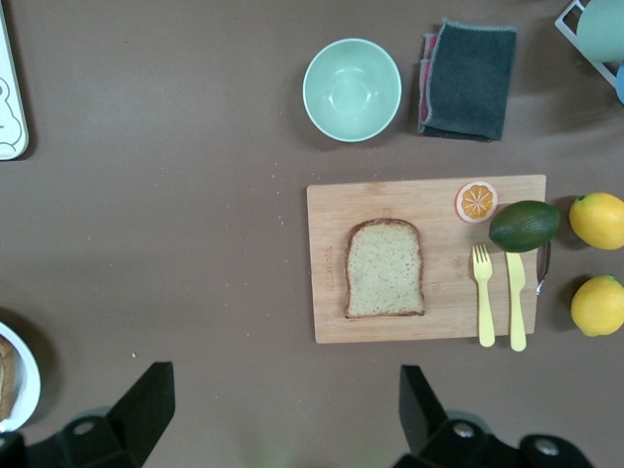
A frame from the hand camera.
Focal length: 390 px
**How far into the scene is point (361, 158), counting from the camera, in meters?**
about 0.54 m

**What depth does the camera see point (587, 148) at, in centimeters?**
about 52 cm

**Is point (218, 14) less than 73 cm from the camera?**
yes

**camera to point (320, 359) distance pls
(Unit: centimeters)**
about 60 cm

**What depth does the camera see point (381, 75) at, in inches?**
about 19 in

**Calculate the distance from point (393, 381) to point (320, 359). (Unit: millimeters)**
about 123 mm

